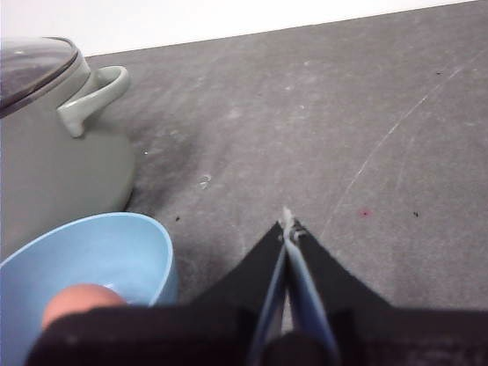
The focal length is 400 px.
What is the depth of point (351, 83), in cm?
50.7
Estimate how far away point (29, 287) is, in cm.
25.5
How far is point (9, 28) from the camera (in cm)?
83.9
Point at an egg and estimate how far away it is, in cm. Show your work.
Position in the image: (82, 303)
Endpoints: (44, 311), (112, 290)
Apparent size = sqrt((112 - 44)**2 + (311 - 290)**2) = 71 px
Physical size ~ 4.2 cm
Depth = focal length * physical size / apparent size = 400 * 4.2 / 71 = 23.7 cm
